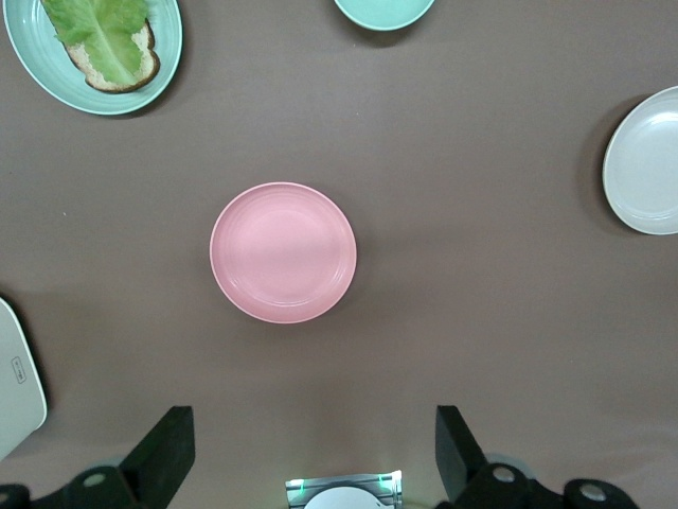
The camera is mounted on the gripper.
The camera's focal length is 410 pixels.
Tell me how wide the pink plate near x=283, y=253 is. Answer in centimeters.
~19.9 centimeters
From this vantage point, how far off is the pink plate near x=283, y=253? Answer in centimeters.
~58.3 centimeters
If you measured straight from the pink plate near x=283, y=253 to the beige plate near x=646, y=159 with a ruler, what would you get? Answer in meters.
~0.521 meters
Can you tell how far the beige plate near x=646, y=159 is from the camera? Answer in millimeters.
~562 millimeters
